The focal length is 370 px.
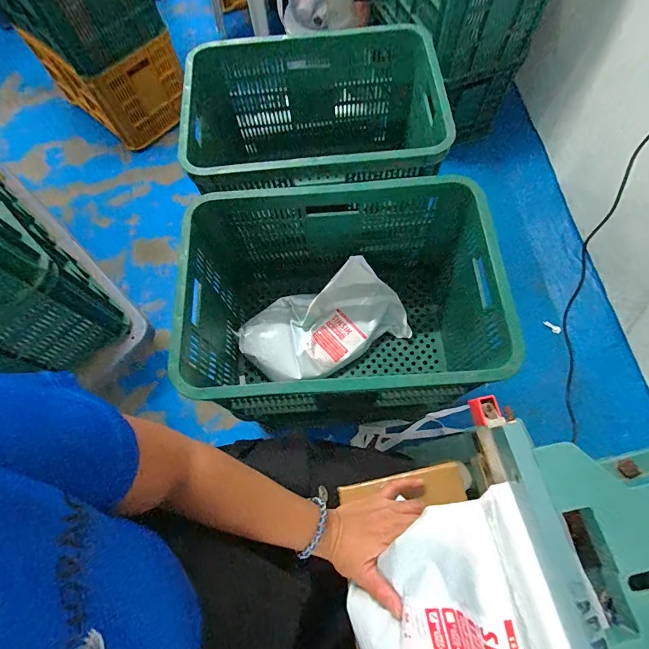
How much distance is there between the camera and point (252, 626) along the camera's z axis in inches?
14.17

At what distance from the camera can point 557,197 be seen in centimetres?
120.0

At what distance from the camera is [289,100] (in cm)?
92.4

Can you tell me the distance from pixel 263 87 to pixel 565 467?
0.963 m

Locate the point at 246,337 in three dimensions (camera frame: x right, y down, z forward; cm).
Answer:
(-17.3, 2.9, 80.3)

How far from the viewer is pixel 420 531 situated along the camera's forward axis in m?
0.329

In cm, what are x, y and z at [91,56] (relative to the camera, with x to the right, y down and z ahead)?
(-84.5, -97.2, 132.3)

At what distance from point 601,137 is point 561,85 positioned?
210 mm

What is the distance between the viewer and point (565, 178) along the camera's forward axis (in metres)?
1.183

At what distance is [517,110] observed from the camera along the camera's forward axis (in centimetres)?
124.1

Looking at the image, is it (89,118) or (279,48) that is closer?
(279,48)

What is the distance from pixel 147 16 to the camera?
1.196 m

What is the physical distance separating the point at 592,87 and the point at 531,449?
4.186ft

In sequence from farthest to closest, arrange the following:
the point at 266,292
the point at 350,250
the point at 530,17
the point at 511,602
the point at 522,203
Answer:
1. the point at 522,203
2. the point at 530,17
3. the point at 266,292
4. the point at 350,250
5. the point at 511,602

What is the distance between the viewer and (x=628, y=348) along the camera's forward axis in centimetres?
101.6

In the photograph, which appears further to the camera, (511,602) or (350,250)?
(350,250)

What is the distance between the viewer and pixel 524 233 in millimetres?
1246

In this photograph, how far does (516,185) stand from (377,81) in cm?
67.1

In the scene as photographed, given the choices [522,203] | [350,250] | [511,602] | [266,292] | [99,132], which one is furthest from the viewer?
[99,132]

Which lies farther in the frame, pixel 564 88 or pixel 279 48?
pixel 564 88

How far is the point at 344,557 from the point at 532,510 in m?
0.204

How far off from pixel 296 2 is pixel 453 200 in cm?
114.3

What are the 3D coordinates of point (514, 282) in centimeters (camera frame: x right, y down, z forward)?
(64.5, -14.1, 123.9)
